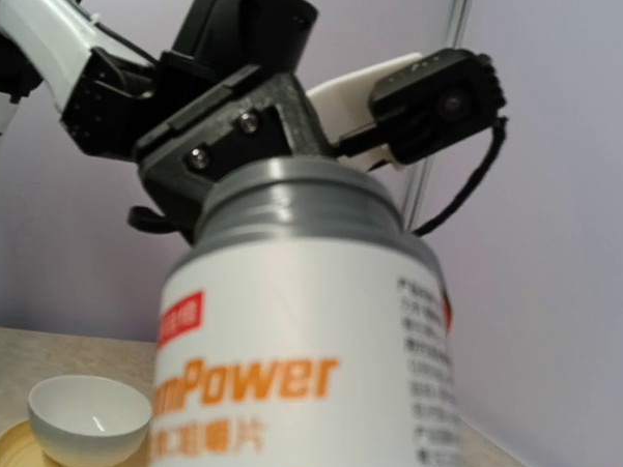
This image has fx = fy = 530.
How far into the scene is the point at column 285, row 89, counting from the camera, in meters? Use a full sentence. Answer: The estimated depth of the point at column 285, row 89 from the camera is 0.177 m.
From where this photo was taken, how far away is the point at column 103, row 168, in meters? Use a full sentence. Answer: From where the picture was taken, the point at column 103, row 168 is about 0.786 m away.
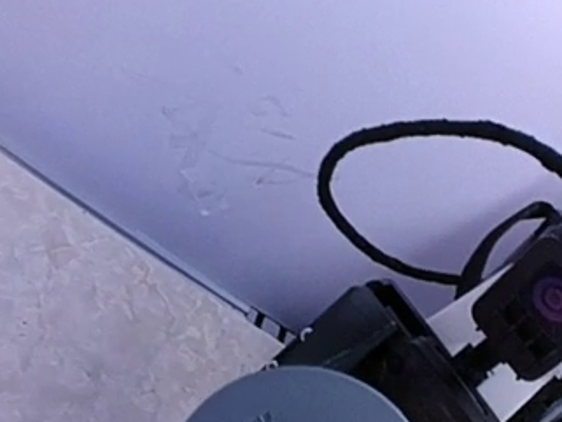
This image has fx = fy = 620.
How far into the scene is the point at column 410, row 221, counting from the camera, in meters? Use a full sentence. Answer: The estimated depth of the point at column 410, row 221 from the camera is 0.637 m.
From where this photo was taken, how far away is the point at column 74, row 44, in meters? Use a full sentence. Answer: From where the picture was taken, the point at column 74, row 44 is about 0.616 m away.
